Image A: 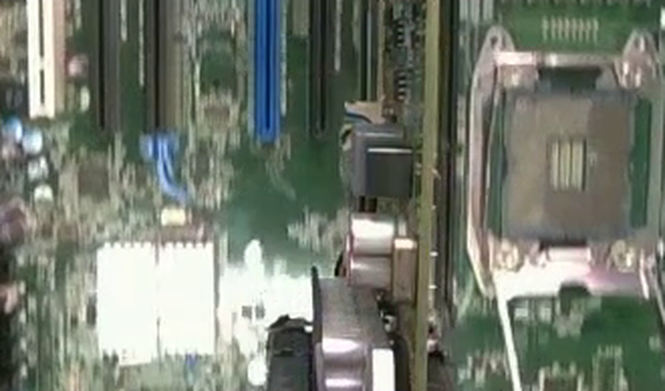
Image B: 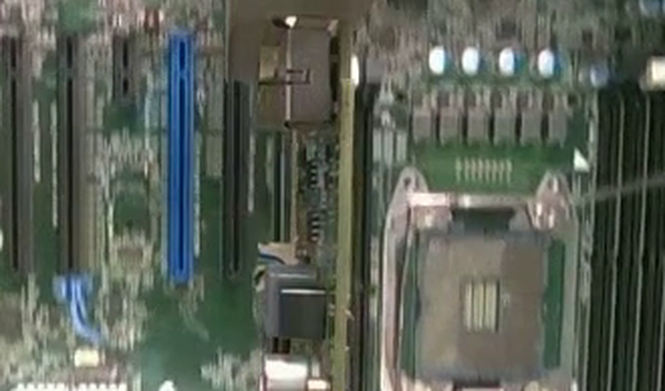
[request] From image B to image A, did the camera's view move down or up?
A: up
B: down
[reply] B
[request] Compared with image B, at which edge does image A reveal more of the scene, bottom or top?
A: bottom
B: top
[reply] A
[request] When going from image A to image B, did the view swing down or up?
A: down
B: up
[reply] B
